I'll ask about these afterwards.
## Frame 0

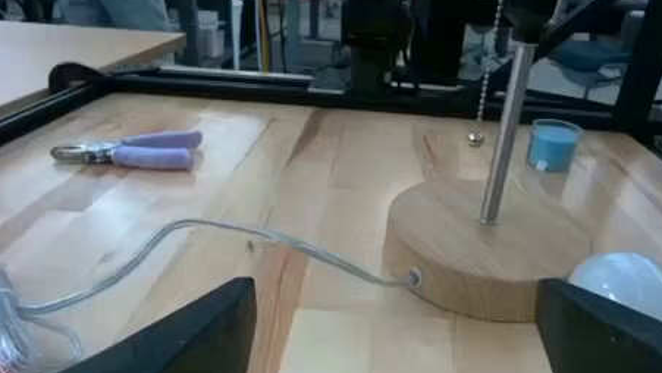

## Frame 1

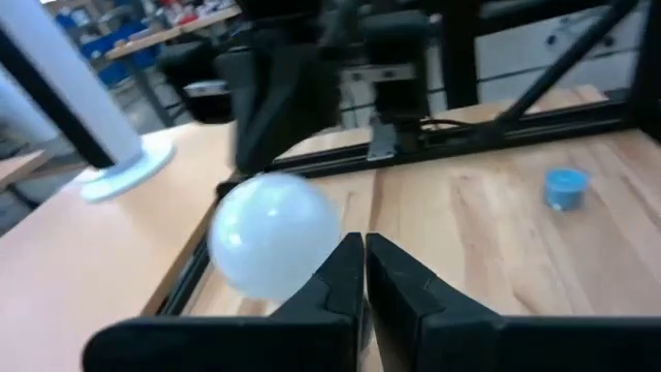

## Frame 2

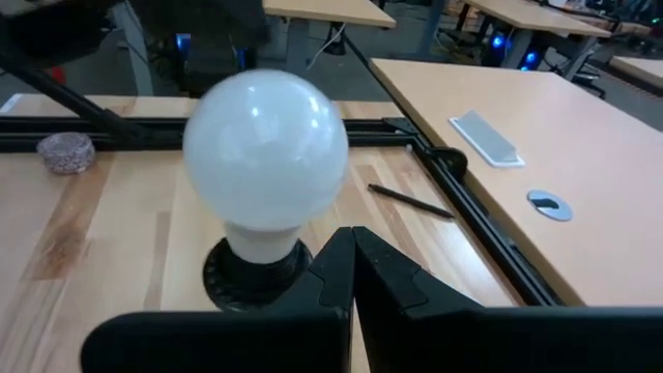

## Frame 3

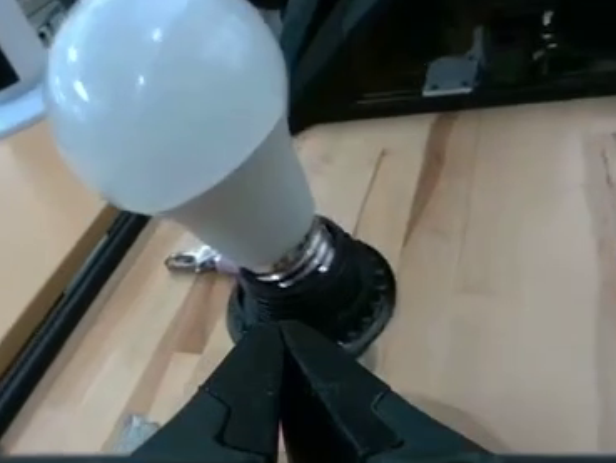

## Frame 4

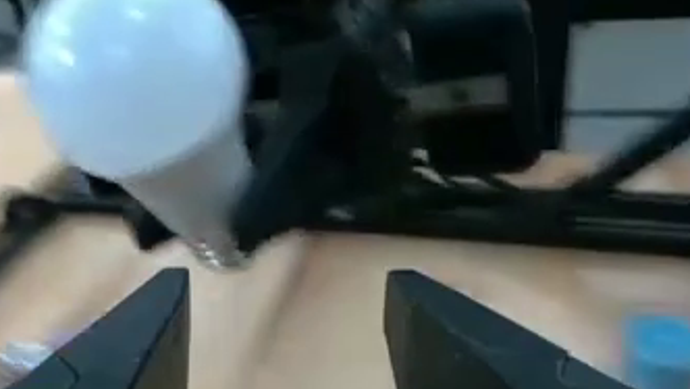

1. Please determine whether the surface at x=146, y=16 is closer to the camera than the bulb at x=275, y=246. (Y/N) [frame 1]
N
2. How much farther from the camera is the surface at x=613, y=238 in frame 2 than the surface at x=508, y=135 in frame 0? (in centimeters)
23.1 centimeters
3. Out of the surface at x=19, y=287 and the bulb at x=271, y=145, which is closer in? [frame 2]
the bulb at x=271, y=145
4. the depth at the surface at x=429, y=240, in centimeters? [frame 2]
47.2 centimeters
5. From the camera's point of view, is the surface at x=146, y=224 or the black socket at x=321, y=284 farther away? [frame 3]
the surface at x=146, y=224
